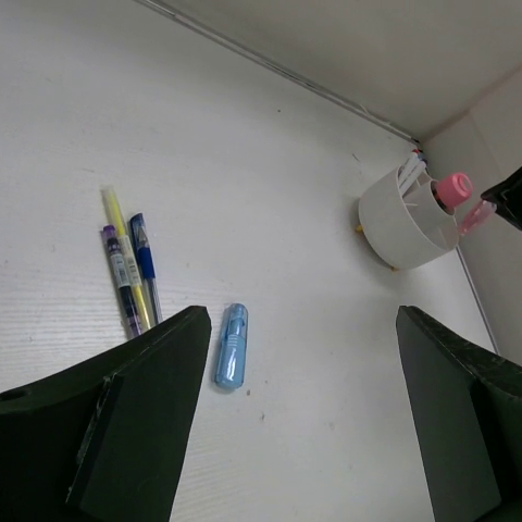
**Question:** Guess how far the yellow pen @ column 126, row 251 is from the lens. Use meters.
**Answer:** 0.367

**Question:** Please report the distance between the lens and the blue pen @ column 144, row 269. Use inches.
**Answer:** 14.7

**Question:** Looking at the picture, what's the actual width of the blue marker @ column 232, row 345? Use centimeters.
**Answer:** 2.5

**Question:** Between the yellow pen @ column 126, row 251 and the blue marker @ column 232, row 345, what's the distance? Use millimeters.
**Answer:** 125

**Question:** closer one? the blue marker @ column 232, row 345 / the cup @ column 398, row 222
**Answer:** blue marker

